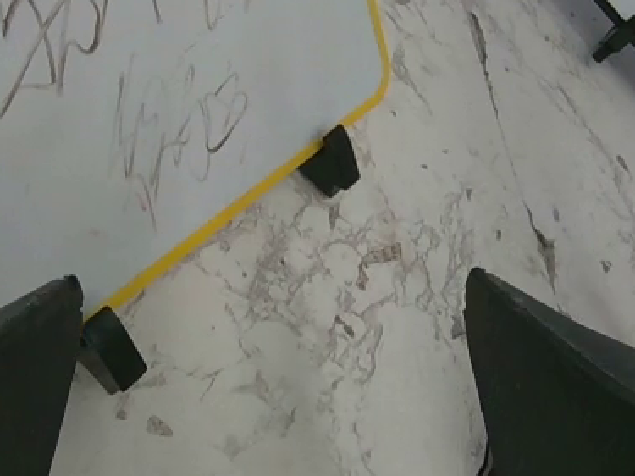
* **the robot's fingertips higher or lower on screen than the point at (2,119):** lower
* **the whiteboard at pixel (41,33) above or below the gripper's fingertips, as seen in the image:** above
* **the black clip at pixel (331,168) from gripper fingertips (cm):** 18.7
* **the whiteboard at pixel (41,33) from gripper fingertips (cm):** 13.2
